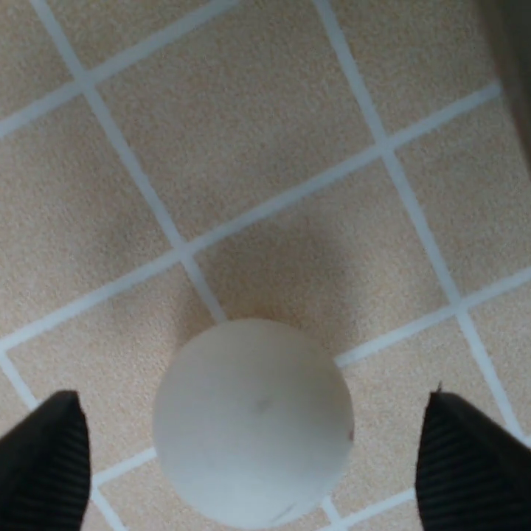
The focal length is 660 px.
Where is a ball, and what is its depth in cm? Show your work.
Pixel: (254, 410)
Opposite edges: (153, 424), (352, 424)
Apparent size = 352 - 153 = 199 px
Physical size ~ 3.6 cm
Distance = focal length * physical size / apparent size = 660 * 3.6 / 199 = 11.9 cm
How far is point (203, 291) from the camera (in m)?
0.141
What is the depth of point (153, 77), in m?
0.128
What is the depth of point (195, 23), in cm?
12.6
